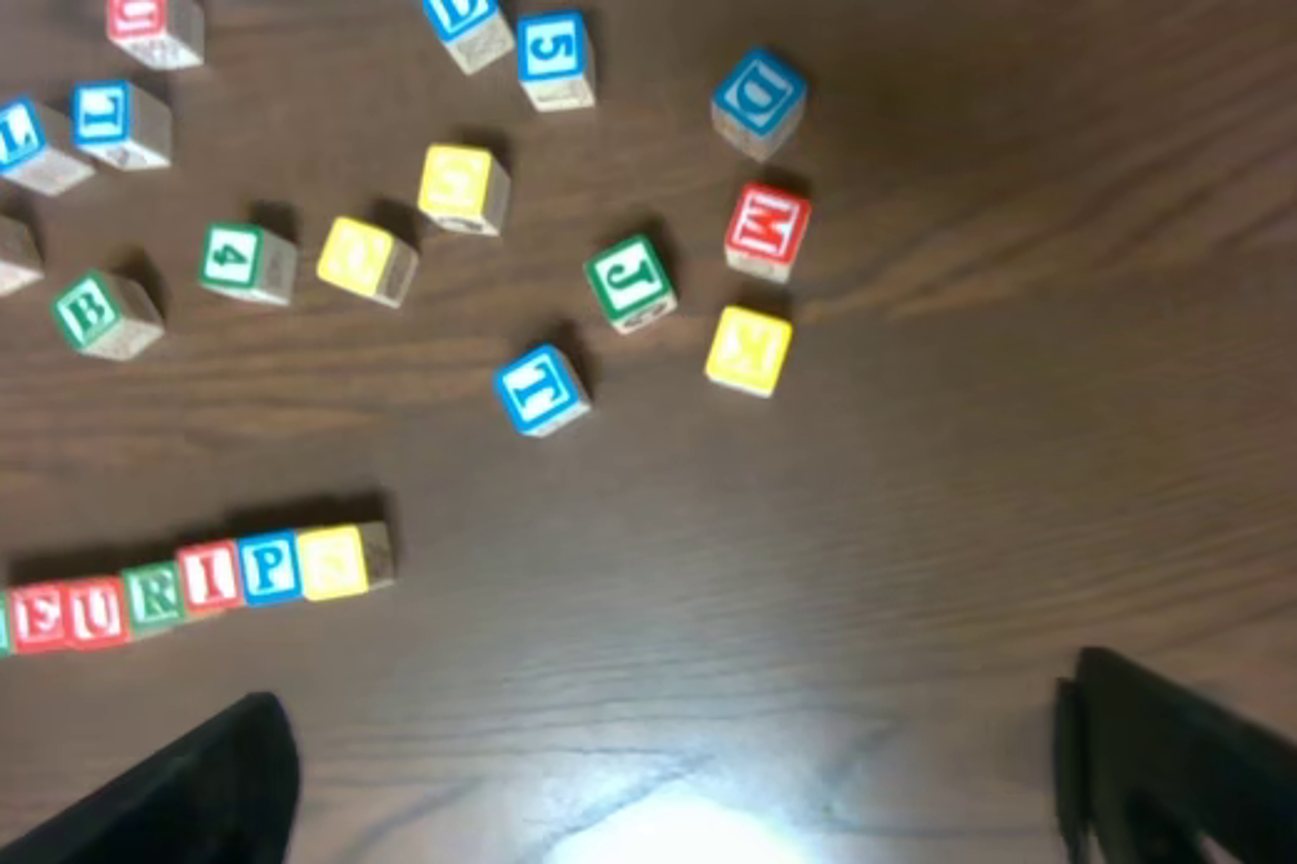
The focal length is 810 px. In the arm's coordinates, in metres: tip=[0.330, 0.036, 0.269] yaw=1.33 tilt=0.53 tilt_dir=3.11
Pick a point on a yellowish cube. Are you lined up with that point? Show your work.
Yellowish cube: at (753, 334)
Going straight down, the gripper lands at: (730, 576)
Error right in the image ≈ 0.012 m
Error up in the image ≈ 0.104 m
Image right, in the arm's axes = (cos(yaw), sin(yaw)) = (cos(1.33), sin(1.33)) = (0.238, 0.971)
Image up, in the arm's axes = (-sin(yaw), cos(yaw)) = (-0.971, 0.238)
Move = error right * image right + error up * image up = 0.012 * (0.238, 0.971) + 0.104 * (-0.971, 0.238) = (-0.098, 0.036) m
New position = tip + move = (0.330, 0.036) + (-0.098, 0.036) = (0.232, 0.072) m
Length of the move = sqrt((-0.098)^2 + 0.036^2) = 0.104 m
Lined up (within 0.02 m)? 0.104 >= 0.02, so no
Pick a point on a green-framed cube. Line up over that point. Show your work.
Green-framed cube: at (631, 285)
Going straight down, the gripper lands at: (730, 576)
Error right in the image ≈ -0.041 m
Error up in the image ≈ 0.127 m
Image right, in the arm's axes = (cos(yaw), sin(yaw)) = (cos(1.33), sin(1.33)) = (0.238, 0.971)
Image up, in the arm's axes = (-sin(yaw), cos(yaw)) = (-0.971, 0.238)
Move = error right * image right + error up * image up = -0.041 * (0.238, 0.971) + 0.127 * (-0.971, 0.238) = (-0.133, -0.010) m
New position = tip + move = (0.330, 0.036) + (-0.133, -0.010) = (0.197, 0.026) m
Length of the move = sqrt((-0.133)^2 + (-0.010)^2) = 0.133 m
Lined up to begin with (within 0.02 m)? 0.133 >= 0.02, so no
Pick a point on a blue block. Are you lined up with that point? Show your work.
Blue block: at (267, 551)
Going straight down, the gripper lands at: (730, 576)
Error right in the image ≈ -0.209 m
Error up in the image ≈ 0.011 m
Image right, in the arm's axes = (cos(yaw), sin(yaw)) = (cos(1.33), sin(1.33)) = (0.238, 0.971)
Image up, in the arm's axes = (-sin(yaw), cos(yaw)) = (-0.971, 0.238)
Move = error right * image right + error up * image up = -0.209 * (0.238, 0.971) + 0.011 * (-0.971, 0.238) = (-0.060, -0.200) m
New position = tip + move = (0.330, 0.036) + (-0.060, -0.200) = (0.270, -0.164) m
Length of the move = sqrt((-0.060)^2 + (-0.200)^2) = 0.209 m
Lined up (within 0.02 m)? 0.209 >= 0.02, so no
